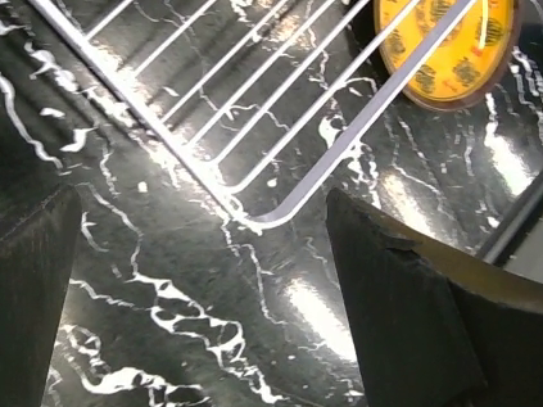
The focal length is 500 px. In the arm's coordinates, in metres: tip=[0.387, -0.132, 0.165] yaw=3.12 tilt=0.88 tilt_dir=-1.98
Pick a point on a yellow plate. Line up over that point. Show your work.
Yellow plate: at (465, 67)
Spot straight below the gripper: (98, 148)
Error right in the picture ≈ 0.290 m
Error up in the picture ≈ 0.056 m
Picture right, in the arm's axes = (cos(yaw), sin(yaw)) = (cos(3.12), sin(3.12)) = (-1.000, 0.022)
Picture up, in the arm's axes = (-sin(yaw), cos(yaw)) = (-0.022, -1.000)
Move = error right × picture right + error up × picture up = 0.290 × (-1.000, 0.022) + 0.056 × (-0.022, -1.000) = (-0.291, -0.050) m
New position = tip + move = (0.387, -0.132) + (-0.291, -0.050) = (0.096, -0.182) m
Length of the move = √((-0.291)² + (-0.050)²) = 0.295 m
Lined up before the move (within 0.02 m)? 0.295 ≥ 0.02, so no
